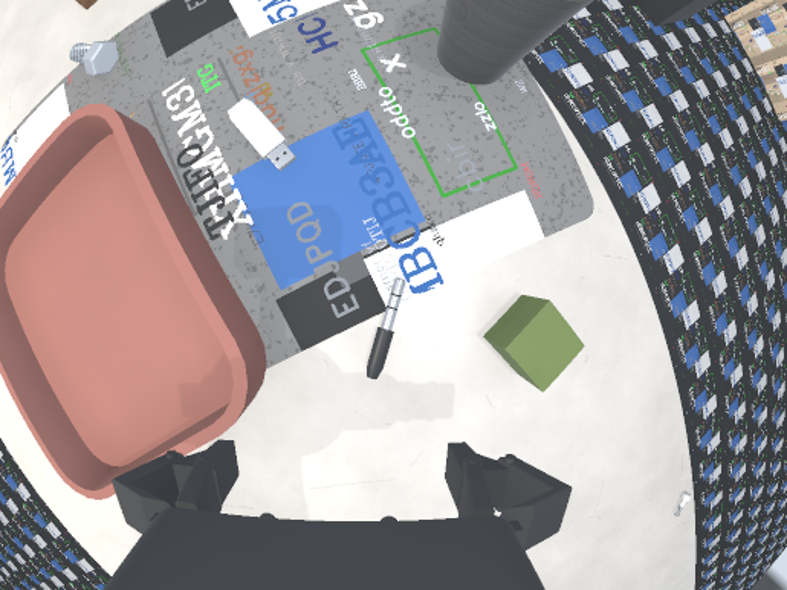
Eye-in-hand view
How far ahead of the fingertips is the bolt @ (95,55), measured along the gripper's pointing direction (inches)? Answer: 2 in.
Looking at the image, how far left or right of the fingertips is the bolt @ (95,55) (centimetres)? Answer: 17 cm to the left.
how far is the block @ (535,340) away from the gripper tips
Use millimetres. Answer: 116 mm.
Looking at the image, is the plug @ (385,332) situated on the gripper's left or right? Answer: Right.
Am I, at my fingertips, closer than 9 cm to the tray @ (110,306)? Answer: No.
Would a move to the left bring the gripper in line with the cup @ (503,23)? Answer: No.
